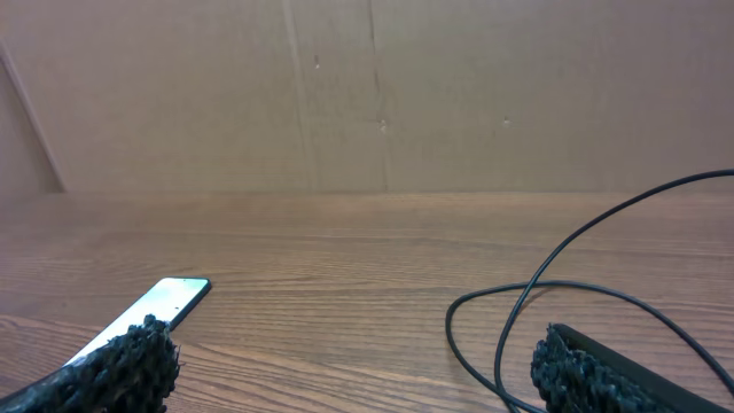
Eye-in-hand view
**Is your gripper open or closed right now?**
It's open.

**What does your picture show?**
It shows a wood-grain surface with a flat, pale rectangular object and a looping black cable on it, seen between two dark gripper fingers.

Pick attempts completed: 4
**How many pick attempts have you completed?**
4 pick attempts

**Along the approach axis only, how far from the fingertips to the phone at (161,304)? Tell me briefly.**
10.4 in along the approach axis.

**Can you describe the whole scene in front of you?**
I'm looking across a brown wood-grain surface with a plain tan panel standing behind it. A flat, pale-topped rectangular object with dark edges lies on the left, and a black cable loops across the right side. Two dark, rough-textured gripper fingers reach in from the bottom corners.

